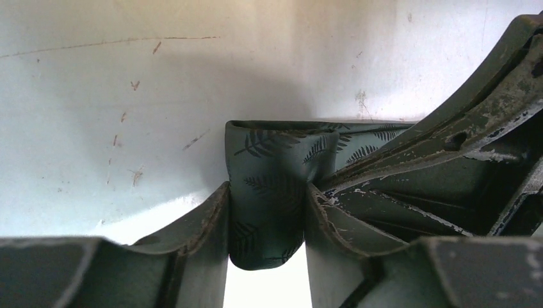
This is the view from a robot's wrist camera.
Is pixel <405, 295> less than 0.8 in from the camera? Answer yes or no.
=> no
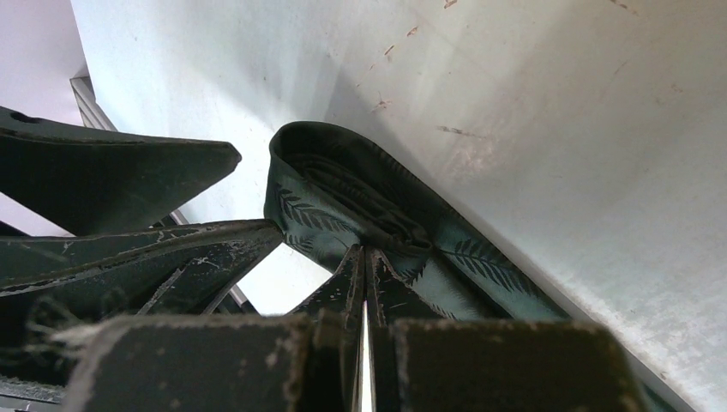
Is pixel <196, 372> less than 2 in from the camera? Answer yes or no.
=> yes
